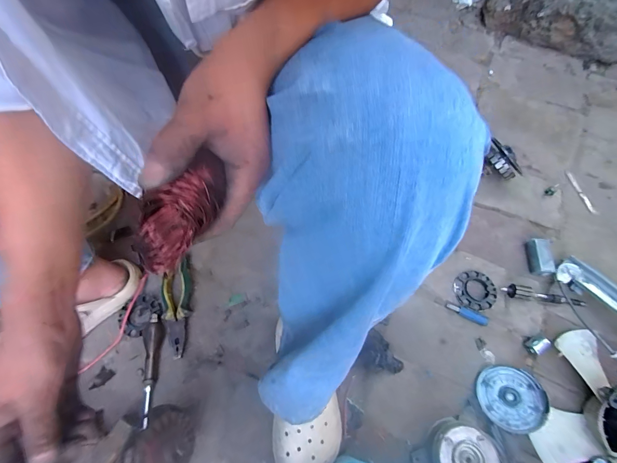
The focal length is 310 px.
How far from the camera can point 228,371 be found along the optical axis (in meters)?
0.55

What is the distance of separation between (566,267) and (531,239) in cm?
7.3

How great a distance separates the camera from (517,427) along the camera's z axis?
0.49 meters

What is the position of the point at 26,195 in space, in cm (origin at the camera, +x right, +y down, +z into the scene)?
(-24.6, -3.1, 27.3)

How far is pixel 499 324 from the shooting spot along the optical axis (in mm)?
565

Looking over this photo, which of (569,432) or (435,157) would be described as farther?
(569,432)

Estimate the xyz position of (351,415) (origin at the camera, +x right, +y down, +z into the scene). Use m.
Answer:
(0.070, 0.302, 0.513)

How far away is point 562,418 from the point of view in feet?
1.63

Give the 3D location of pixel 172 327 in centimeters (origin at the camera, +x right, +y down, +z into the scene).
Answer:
(-24.6, 17.3, 56.3)

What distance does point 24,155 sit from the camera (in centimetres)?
27.3

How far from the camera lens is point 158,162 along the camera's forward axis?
0.17 metres

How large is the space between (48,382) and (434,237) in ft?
1.00

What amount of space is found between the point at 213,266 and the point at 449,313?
0.46m

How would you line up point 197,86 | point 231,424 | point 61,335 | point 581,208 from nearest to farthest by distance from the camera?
point 197,86 → point 61,335 → point 231,424 → point 581,208

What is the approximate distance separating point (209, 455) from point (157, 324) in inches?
9.19

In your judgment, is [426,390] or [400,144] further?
[426,390]

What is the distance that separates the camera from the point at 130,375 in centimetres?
54.3

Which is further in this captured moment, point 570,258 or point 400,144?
point 570,258

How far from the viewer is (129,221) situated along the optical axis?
668 mm

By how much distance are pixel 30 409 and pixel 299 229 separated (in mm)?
249

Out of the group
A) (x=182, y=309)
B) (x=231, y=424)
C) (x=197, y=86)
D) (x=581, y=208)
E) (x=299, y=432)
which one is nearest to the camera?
(x=197, y=86)

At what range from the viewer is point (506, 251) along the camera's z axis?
62.9cm

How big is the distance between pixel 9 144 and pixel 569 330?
0.81m
